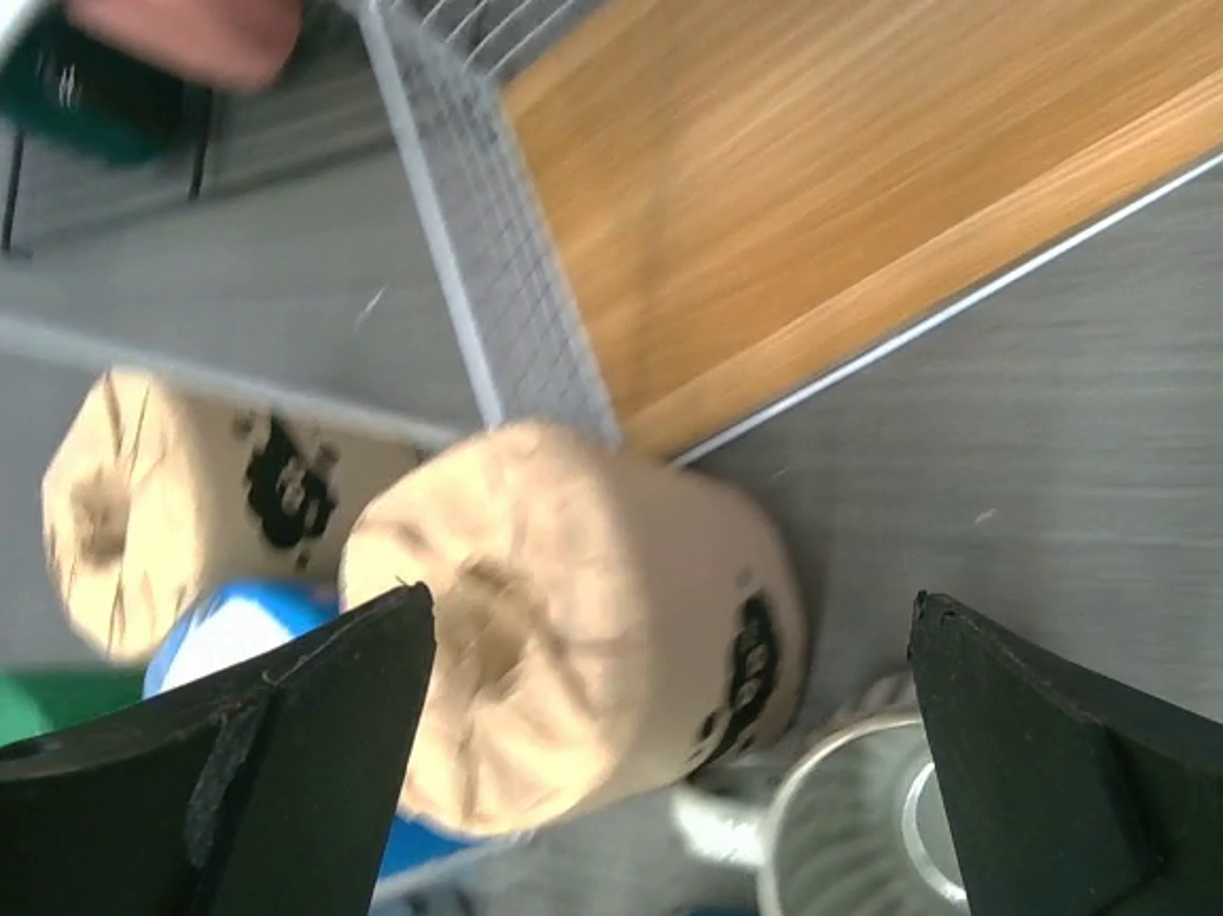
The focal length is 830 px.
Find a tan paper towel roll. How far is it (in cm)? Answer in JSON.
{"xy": [619, 605], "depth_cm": 19.9}
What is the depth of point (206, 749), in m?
0.08
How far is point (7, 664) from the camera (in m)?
0.55
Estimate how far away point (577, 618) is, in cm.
20.1
